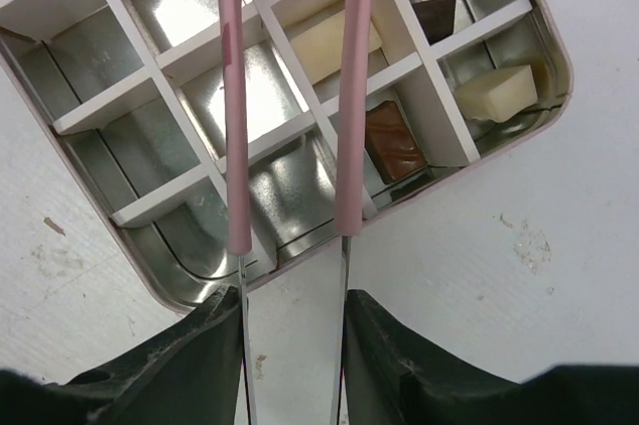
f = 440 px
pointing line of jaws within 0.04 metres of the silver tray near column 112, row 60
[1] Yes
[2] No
2
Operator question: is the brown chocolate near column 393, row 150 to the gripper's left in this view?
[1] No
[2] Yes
1
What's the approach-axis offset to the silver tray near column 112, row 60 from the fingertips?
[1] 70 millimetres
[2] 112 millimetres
2
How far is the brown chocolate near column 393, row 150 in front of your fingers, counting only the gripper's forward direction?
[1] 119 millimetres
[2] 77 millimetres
2
